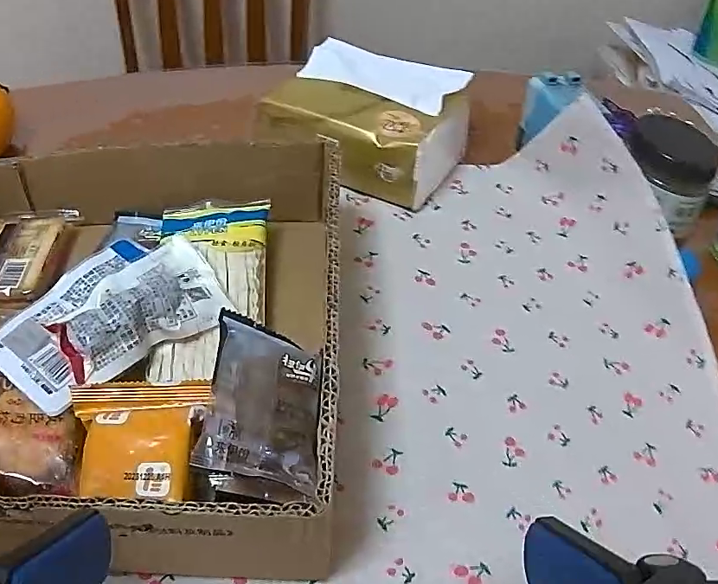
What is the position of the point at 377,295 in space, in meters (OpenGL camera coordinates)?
(0.011, -0.002, -0.399)

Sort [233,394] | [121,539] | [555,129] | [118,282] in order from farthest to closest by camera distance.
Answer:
[555,129]
[118,282]
[233,394]
[121,539]

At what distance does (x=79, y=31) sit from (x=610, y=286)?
1.181m

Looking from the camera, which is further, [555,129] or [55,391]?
[555,129]

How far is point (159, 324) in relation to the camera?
1.055 feet

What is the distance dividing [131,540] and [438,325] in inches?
8.69

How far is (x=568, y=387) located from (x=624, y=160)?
17.2 centimetres

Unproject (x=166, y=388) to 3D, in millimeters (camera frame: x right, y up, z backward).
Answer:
(-89, -44, -286)

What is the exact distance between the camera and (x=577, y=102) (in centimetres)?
43.2

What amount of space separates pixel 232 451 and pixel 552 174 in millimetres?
329

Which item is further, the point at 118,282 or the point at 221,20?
the point at 221,20

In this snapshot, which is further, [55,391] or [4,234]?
[4,234]

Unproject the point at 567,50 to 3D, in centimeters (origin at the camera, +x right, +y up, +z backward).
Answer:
(44.8, 52.7, -127.2)

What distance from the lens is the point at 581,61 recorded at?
1.288 m

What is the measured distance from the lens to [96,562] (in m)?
0.113

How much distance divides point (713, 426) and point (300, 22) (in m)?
1.022

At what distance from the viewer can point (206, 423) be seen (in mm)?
270

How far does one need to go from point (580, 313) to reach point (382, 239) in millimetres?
140

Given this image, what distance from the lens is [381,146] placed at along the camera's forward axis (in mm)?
431

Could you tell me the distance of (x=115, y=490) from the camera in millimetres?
255

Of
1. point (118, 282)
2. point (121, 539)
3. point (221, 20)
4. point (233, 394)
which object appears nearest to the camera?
point (121, 539)

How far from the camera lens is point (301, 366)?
30.6 cm

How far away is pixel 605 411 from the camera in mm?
348
